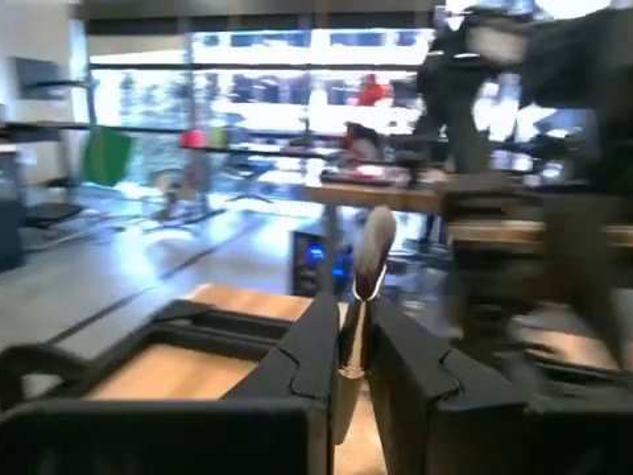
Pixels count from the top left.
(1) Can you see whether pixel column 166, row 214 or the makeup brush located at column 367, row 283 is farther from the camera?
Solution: pixel column 166, row 214
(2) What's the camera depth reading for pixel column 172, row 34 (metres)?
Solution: 4.49 metres
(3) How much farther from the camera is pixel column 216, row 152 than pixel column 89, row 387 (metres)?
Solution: 4.08 metres
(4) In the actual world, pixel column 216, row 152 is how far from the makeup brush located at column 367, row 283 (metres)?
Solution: 4.62 metres
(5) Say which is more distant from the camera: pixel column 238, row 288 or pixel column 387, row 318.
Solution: pixel column 238, row 288
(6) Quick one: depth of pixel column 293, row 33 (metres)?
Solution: 4.20 metres
